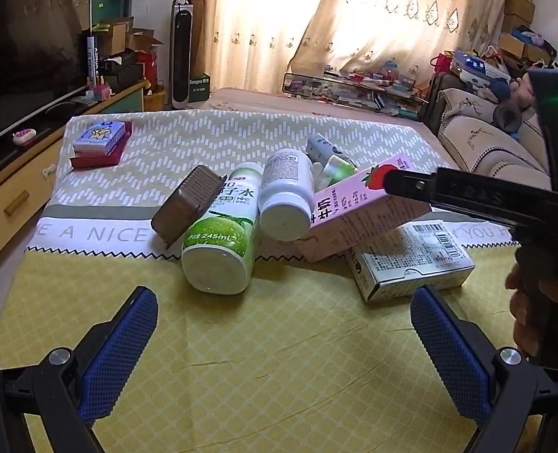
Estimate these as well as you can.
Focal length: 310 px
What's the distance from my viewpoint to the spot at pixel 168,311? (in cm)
23
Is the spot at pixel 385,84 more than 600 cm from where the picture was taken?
Nope.
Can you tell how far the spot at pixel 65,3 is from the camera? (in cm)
110
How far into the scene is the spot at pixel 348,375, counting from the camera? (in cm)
20
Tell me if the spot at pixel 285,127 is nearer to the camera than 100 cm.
Yep.
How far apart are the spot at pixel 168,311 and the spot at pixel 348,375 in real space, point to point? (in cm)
14
